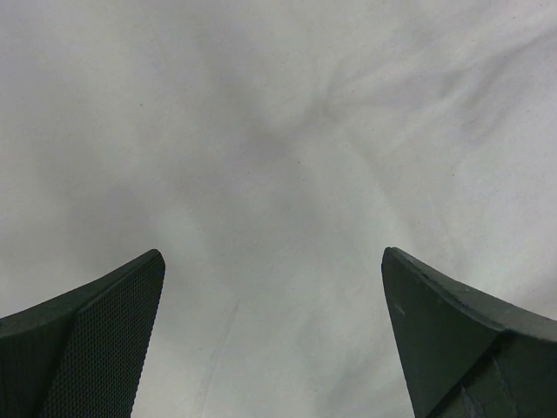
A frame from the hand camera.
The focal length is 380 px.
[INFO] the cloth @ column 267, row 138 depth from viewpoint (cm): 22.2
